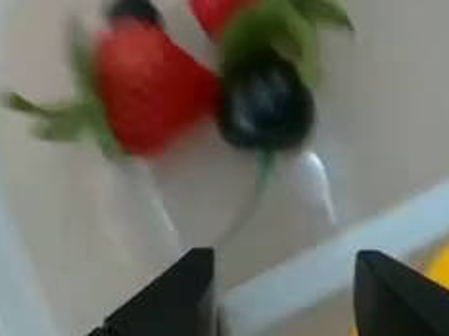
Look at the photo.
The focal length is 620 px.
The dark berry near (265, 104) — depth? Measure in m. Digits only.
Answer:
0.149
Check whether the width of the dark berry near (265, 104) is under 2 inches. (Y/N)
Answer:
Y
